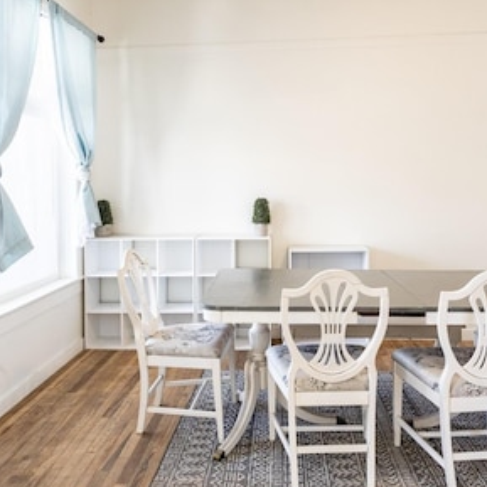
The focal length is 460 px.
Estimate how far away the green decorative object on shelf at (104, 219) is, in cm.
386.7
